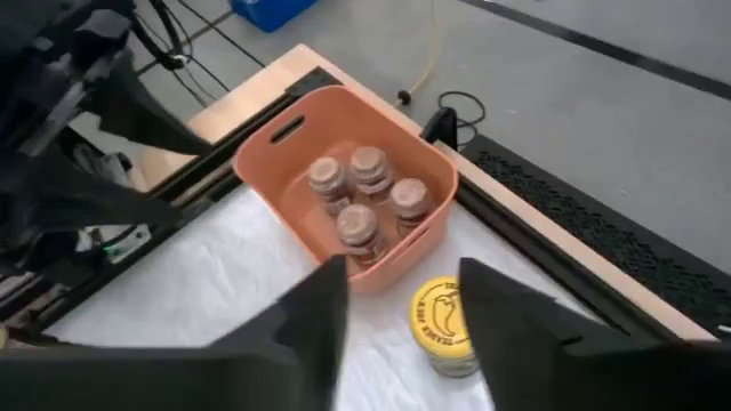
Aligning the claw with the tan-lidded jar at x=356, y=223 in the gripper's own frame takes 2.4 centimeters to the left and 7.2 centimeters down.
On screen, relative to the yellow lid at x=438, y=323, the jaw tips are higher.
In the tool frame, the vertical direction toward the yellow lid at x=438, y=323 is down.
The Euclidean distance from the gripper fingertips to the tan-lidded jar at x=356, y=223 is 21.6 centimeters.
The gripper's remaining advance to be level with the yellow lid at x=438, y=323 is 8.3 centimeters.
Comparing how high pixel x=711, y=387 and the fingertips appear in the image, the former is lower.
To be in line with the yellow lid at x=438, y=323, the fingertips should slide 2.9 centimeters to the right.
